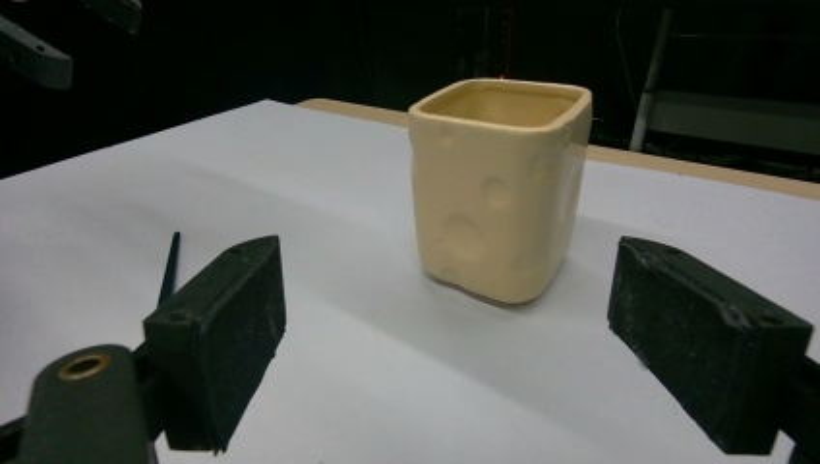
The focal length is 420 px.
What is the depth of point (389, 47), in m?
1.633
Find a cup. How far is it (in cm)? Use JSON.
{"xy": [499, 130], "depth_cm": 19.0}
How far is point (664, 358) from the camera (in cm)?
7.3
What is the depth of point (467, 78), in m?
1.907
